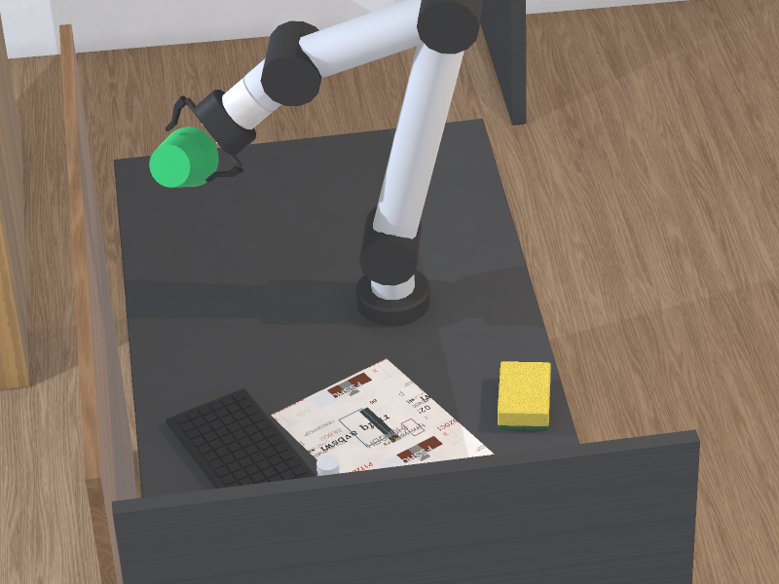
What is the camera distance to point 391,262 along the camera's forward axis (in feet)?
11.93

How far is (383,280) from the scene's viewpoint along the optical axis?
3.66m

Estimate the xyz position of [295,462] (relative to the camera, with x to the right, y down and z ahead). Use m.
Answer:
(-0.135, 0.245, 3.449)

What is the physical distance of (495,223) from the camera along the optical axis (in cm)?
390.0

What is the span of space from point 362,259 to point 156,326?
1.146 feet

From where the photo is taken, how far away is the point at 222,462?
3459 millimetres

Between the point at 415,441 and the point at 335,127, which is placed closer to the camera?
the point at 415,441

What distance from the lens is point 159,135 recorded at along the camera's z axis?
17.459 feet

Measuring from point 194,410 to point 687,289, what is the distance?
1570 mm

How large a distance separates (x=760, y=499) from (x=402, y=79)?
1542mm

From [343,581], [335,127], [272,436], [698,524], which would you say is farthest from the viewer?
[335,127]

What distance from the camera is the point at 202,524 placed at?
2.65 meters

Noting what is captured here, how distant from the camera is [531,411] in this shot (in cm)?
348.9

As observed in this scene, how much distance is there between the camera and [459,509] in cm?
269.6

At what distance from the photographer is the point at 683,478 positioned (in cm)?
271.4

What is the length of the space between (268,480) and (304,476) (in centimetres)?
5.2

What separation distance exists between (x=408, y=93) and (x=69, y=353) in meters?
1.49

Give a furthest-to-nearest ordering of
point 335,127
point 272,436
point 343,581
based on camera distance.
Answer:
1. point 335,127
2. point 272,436
3. point 343,581

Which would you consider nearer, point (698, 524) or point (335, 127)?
point (698, 524)

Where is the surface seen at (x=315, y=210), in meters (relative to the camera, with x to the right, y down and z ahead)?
(-0.122, -0.134, 3.946)

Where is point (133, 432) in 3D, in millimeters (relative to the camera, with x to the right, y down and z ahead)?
(-485, 267, 4558)

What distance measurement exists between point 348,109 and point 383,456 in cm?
200.4
